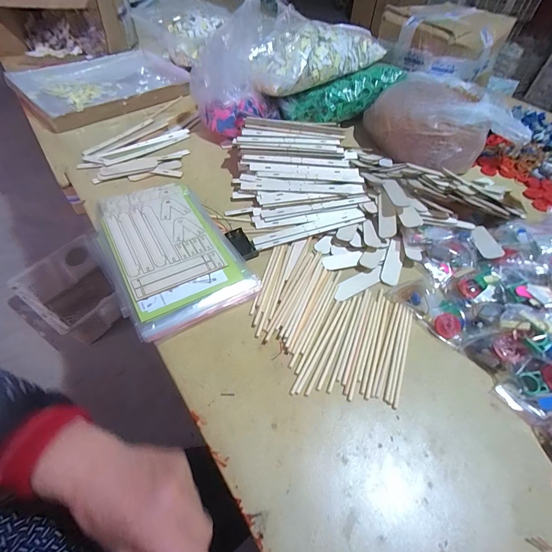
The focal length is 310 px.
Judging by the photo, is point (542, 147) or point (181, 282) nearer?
point (181, 282)

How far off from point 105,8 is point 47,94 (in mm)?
345

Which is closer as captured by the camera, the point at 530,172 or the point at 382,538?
the point at 382,538

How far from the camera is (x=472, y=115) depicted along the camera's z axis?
0.618m

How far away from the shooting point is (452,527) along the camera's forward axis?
28.7 centimetres

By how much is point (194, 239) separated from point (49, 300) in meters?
1.054

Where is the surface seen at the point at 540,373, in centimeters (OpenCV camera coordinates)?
(31.1, 11.4, 36.0)

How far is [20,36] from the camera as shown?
3.026ft

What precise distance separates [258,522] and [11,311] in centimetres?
134.5

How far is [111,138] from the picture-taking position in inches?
26.65

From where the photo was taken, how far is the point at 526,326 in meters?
0.370

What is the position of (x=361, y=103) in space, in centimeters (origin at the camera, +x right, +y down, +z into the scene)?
(19.9, -40.2, 71.4)

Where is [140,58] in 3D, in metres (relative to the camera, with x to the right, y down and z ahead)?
(-0.405, -0.651, 0.917)

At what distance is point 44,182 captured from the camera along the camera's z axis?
1624mm

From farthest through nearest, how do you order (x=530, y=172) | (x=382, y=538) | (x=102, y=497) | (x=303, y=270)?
1. (x=530, y=172)
2. (x=303, y=270)
3. (x=382, y=538)
4. (x=102, y=497)

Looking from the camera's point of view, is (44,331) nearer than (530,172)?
No

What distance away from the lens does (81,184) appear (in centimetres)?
56.8

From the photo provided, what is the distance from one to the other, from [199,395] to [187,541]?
13.1 centimetres

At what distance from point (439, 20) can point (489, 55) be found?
0.525 feet

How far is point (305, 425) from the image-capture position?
33.6 centimetres

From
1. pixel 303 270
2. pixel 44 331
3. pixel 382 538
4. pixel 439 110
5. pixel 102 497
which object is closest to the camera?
pixel 102 497

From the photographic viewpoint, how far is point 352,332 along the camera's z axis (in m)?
0.407

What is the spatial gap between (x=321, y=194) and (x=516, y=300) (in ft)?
1.088
